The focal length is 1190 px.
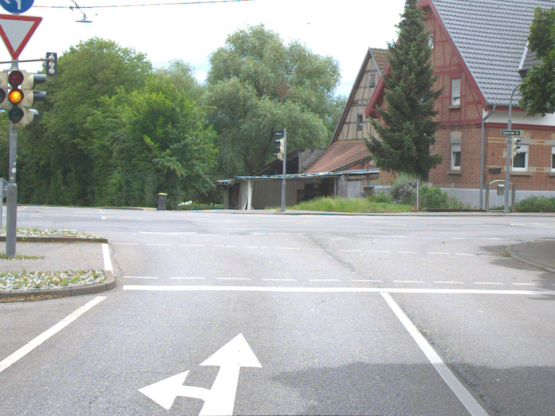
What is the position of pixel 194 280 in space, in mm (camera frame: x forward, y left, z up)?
(16594, 1153, -1001)

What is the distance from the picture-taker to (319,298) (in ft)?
48.9

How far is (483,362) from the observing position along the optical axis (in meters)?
10.3

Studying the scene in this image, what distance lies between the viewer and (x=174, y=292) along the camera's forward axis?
14899 millimetres

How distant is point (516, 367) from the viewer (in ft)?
33.1

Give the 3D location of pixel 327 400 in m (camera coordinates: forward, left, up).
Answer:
(8.13, -0.34, -1.31)

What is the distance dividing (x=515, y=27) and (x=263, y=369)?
164 ft

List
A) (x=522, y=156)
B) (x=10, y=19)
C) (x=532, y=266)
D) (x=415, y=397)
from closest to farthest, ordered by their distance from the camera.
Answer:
(x=415, y=397), (x=10, y=19), (x=532, y=266), (x=522, y=156)

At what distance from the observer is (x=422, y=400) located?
8.23 meters

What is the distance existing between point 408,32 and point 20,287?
138ft

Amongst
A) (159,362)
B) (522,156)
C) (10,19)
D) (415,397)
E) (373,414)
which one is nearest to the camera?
(373,414)

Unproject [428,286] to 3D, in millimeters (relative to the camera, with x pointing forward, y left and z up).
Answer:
(17133, -2175, -1132)

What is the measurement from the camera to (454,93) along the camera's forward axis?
56108 millimetres

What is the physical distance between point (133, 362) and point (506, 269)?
45.3 ft

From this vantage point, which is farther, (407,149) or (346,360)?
(407,149)

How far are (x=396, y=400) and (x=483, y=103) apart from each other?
1841 inches

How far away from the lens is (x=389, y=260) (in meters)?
22.6

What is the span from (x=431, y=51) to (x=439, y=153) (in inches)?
186

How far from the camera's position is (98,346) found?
10329mm

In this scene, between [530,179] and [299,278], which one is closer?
[299,278]

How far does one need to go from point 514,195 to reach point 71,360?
149 ft

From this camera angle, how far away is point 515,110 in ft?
172

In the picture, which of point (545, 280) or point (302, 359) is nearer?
point (302, 359)
